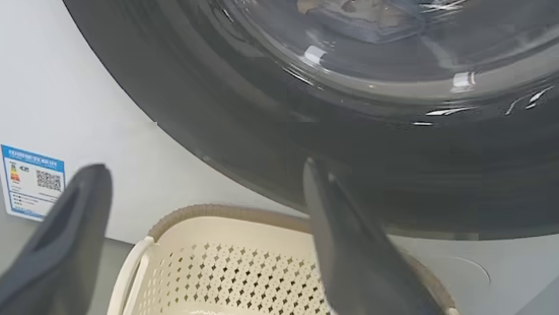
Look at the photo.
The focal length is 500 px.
Prompt: Tell me how far into the scene the spot at pixel 142,199 sits, measured from the camera. Give it in centimetres. Round it.
Response: 49 centimeters.

Prompt: How far back from the lens is the spot at pixel 460,129? Give it in centimetres. Round it.
Response: 36 centimeters.

Prompt: The spot at pixel 146,53 to the spot at pixel 353,66, how far? Give it in centimetres. Round it.
Response: 15 centimeters.

